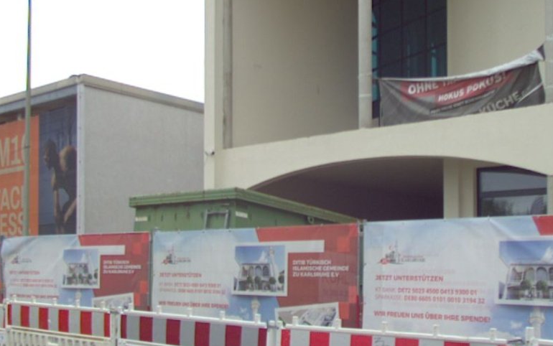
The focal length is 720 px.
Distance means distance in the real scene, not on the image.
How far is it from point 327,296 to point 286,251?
78 cm

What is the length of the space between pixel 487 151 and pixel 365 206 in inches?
398

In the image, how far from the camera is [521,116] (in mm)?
14092

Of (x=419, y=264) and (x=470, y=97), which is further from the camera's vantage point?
(x=470, y=97)

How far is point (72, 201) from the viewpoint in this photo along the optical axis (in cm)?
2329

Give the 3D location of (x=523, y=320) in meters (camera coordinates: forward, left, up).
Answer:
(6.46, -2.26, -1.31)

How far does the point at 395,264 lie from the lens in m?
7.41

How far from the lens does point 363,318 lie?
7.61m

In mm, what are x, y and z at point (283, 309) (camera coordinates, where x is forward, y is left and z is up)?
(8307, -82, -1566)

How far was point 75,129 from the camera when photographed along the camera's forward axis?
74.6 feet

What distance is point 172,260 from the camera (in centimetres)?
966

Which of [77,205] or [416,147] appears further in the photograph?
[77,205]

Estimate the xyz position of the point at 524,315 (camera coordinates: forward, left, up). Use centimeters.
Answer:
(646, -227, -127)

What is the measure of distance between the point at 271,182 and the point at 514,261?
39.0 ft

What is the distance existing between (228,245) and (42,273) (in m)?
3.82

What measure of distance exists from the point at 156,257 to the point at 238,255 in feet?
5.07

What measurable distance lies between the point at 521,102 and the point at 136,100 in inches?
543

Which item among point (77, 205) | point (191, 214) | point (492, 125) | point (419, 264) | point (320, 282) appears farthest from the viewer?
point (77, 205)

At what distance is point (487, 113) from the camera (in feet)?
47.7

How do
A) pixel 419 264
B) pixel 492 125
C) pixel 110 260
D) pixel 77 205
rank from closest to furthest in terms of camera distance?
1. pixel 419 264
2. pixel 110 260
3. pixel 492 125
4. pixel 77 205

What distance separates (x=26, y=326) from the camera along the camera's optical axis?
8.28m

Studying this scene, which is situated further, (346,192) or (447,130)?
(346,192)

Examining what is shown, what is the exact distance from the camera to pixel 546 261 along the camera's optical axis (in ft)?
20.8
